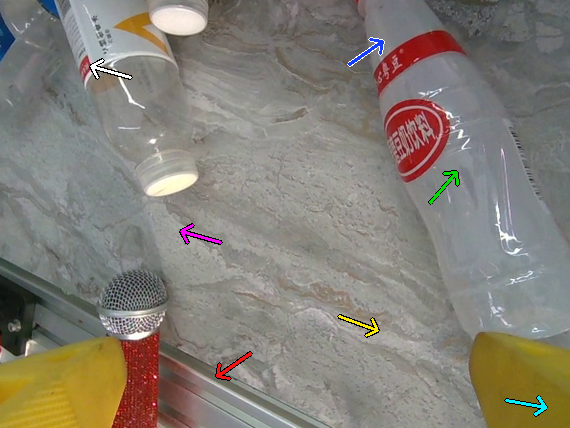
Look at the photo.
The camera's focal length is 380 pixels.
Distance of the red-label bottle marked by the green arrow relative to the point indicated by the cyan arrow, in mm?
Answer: approx. 112 mm
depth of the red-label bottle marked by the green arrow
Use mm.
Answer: approx. 161 mm
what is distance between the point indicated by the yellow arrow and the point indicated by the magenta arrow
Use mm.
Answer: approx. 168 mm
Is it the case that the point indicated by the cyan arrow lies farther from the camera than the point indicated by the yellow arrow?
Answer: no
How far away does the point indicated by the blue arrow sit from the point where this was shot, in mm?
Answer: approx. 190 mm
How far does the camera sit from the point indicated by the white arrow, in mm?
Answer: approx. 249 mm
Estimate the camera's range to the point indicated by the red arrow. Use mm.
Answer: approx. 291 mm
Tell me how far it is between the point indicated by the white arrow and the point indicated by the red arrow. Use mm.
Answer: approx. 240 mm
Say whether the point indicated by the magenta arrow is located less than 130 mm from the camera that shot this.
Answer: no
